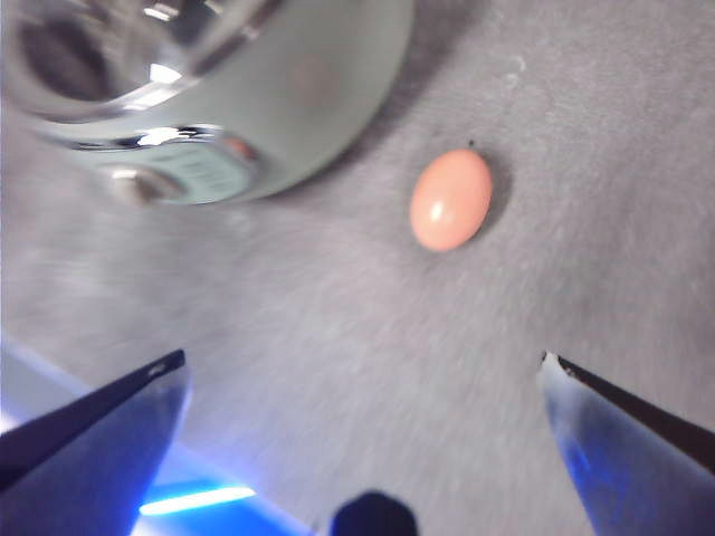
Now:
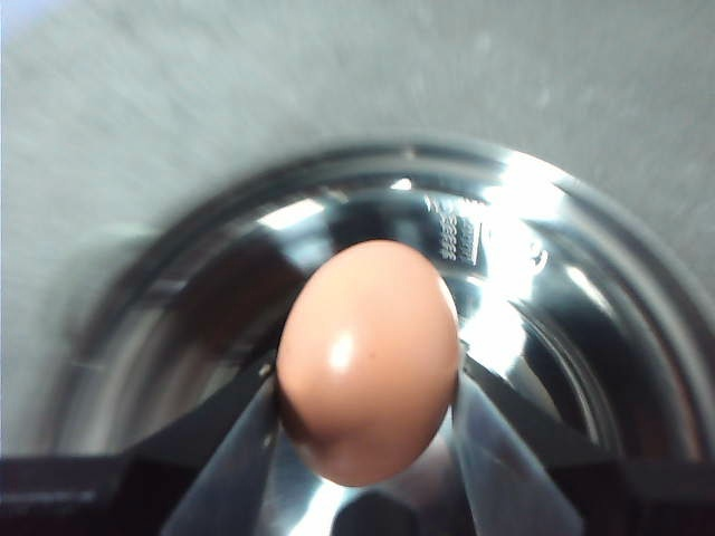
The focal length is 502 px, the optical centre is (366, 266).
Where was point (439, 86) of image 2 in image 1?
out of view
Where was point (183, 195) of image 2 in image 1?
out of view
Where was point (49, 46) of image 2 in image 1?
out of view
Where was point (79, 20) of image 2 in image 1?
out of view
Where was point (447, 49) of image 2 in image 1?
out of view
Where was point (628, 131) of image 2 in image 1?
out of view
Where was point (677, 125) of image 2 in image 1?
out of view
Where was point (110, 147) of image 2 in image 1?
out of view
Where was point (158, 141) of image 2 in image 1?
out of view
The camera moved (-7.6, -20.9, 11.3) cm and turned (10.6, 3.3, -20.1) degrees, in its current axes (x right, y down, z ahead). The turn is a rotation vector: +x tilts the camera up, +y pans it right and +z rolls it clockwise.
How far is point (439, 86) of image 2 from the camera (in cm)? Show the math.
In image 1: out of view, so can't triangulate
Estimated depth ~ 40.3 cm
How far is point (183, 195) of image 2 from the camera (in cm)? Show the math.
In image 1: out of view, so can't triangulate
Estimated depth ~ 38.9 cm
